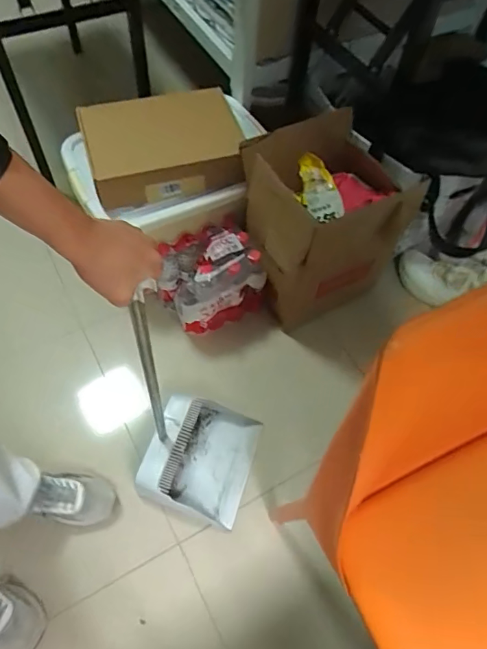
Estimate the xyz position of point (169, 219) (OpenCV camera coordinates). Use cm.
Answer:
(-18.0, -25.4, 110.5)

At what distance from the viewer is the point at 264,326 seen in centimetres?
127.0

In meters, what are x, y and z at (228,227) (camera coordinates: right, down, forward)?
(-0.038, -0.239, 1.129)

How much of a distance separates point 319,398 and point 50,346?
717 millimetres

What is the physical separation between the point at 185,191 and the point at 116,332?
1.352 ft

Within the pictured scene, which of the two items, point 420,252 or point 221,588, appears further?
point 420,252

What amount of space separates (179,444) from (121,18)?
58.75 inches

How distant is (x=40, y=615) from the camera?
2.894 ft

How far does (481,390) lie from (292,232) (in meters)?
0.524

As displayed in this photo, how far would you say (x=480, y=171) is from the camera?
107.8cm

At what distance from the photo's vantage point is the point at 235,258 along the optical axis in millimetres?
1127

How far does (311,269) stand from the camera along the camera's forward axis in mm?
1041

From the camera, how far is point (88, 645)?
35.90 inches

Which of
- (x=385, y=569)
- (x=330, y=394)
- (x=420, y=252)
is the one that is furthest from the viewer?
(x=420, y=252)

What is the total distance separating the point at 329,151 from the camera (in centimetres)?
111.8

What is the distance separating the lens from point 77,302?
118.9 centimetres

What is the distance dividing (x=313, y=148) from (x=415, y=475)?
783mm

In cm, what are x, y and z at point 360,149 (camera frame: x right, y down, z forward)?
(27.9, -41.9, 109.3)

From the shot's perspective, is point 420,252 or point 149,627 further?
point 420,252

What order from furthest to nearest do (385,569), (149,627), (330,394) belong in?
(330,394) > (149,627) > (385,569)

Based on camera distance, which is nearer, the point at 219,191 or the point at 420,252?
the point at 219,191

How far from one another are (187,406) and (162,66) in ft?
4.336

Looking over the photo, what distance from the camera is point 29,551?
39.27 inches
